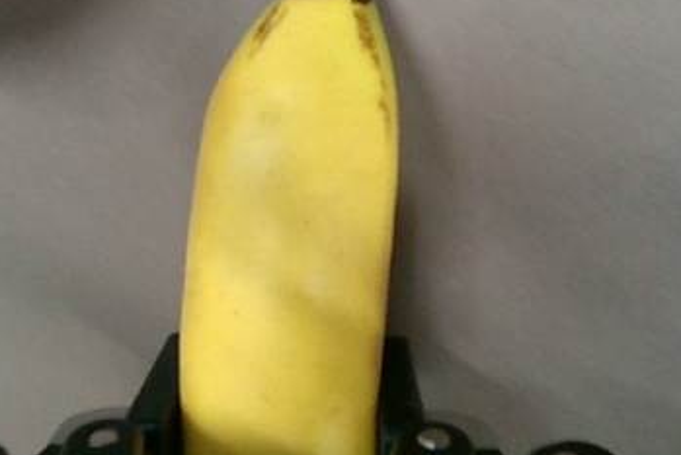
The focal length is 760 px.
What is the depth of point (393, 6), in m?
0.148
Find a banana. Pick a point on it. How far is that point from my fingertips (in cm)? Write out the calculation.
Where the fingertips would meet: at (286, 405), depth ≈ 16.4 cm
Banana: at (295, 184), depth ≈ 12.3 cm
Ahead = object depth - fingertip depth = 12.3 - 16.4 = -4.1 cm
Right of the fingertips ≈ 0.4 cm
Down from the fingertips ≈ -5.2 cm
Straight-line distance = √(ahead² + right² + down²) = √((-4.1)² + 0.4² + (-5.2)²) = 6.6 cm
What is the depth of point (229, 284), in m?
0.127
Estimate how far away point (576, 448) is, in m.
0.112
